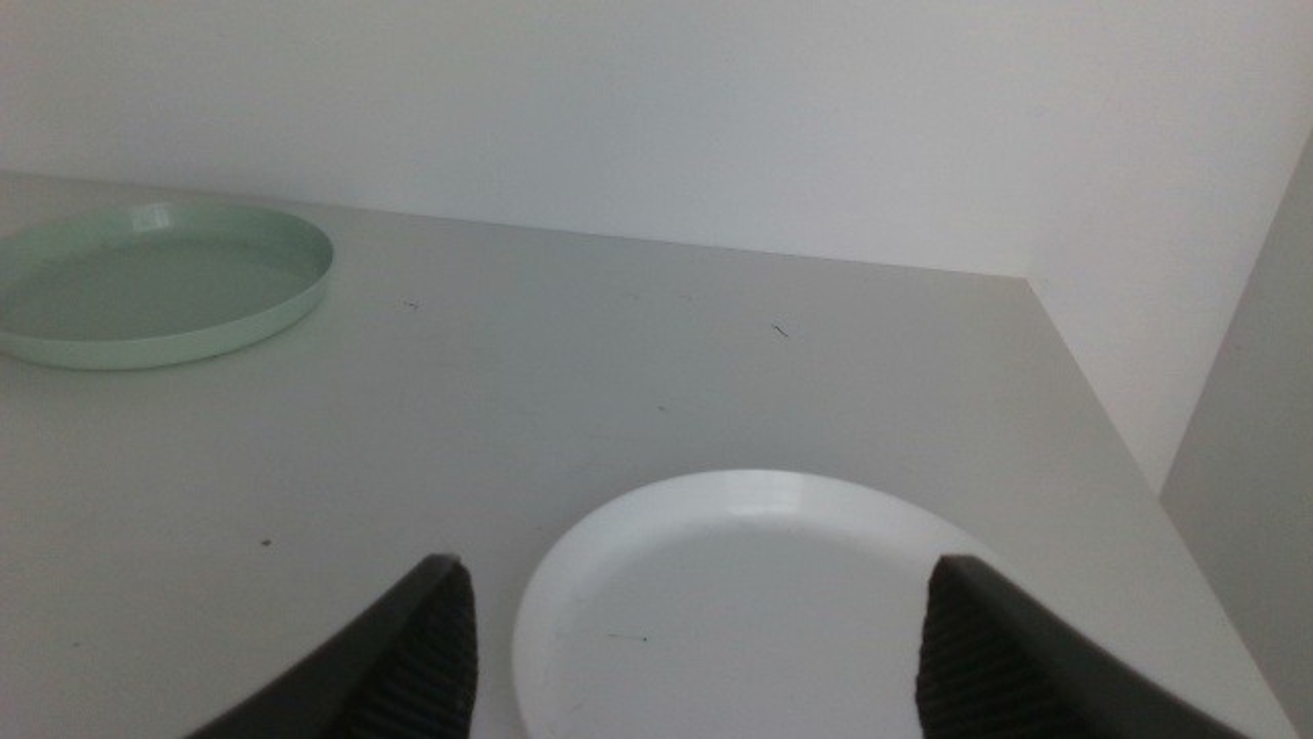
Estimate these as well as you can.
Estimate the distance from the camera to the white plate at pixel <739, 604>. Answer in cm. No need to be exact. approx. 35cm
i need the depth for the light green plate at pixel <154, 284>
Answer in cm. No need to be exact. approx. 54cm
